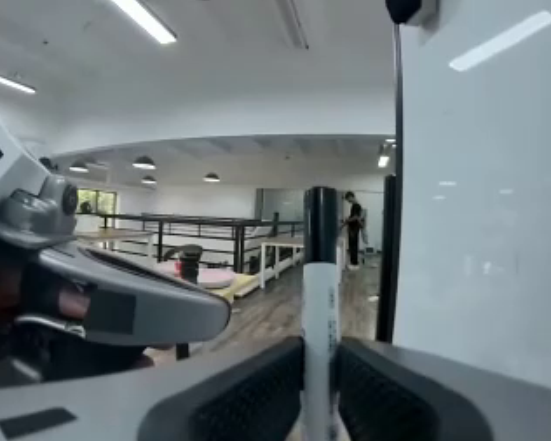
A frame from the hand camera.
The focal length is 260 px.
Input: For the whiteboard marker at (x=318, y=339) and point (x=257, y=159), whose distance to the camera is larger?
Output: point (x=257, y=159)
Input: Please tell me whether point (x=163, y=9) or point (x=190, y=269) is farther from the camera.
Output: point (x=163, y=9)
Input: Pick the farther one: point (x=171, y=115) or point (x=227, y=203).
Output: point (x=227, y=203)
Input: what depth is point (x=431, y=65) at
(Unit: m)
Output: 0.24 m
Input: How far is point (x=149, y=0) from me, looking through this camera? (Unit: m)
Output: 2.17 m
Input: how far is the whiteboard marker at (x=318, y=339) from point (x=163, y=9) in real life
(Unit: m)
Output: 3.46 m
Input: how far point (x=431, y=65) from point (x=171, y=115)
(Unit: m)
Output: 3.65 m
